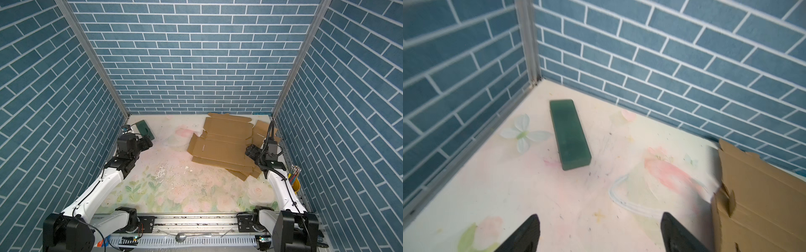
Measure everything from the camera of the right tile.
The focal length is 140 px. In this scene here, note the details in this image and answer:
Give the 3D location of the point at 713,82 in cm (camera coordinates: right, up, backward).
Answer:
(32.4, 14.7, -39.8)

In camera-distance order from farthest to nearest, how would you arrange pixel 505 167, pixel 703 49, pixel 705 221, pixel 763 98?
pixel 763 98 > pixel 703 49 > pixel 705 221 > pixel 505 167

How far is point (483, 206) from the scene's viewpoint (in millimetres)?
257

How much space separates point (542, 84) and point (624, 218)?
1.467 ft

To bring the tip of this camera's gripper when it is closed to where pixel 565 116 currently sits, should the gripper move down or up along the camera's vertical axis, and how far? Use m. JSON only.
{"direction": "up", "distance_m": 0.104}

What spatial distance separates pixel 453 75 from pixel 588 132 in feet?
0.989

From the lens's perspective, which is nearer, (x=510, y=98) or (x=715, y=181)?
(x=715, y=181)

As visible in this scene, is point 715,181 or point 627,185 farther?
point 715,181

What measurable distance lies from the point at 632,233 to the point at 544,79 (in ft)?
1.633

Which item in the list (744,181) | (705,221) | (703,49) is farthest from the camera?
(744,181)

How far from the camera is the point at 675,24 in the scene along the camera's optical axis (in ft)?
1.099

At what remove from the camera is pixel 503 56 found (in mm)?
380

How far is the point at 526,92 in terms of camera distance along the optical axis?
46.6 cm

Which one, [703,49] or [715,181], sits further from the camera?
[715,181]

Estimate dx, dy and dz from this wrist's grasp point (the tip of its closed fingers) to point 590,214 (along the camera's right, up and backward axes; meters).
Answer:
(-0.015, -0.095, -0.193)

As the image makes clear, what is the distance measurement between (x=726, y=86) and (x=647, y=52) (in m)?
0.240

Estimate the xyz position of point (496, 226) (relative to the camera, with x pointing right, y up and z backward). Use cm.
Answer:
(-17.9, -14.4, -24.5)

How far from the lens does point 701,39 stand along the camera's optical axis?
34.0cm

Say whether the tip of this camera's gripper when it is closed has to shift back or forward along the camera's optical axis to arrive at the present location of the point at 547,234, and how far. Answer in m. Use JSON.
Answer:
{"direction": "forward", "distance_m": 0.160}

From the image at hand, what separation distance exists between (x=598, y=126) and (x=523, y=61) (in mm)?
320

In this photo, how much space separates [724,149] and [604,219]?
476 mm

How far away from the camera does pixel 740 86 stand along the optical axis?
15.23 inches

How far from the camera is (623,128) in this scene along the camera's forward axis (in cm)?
44.4

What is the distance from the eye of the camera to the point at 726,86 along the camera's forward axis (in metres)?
0.395

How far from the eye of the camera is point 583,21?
1.248ft

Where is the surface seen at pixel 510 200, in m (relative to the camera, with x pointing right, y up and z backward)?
(-0.171, -0.112, -0.271)

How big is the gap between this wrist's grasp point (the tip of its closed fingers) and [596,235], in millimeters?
213
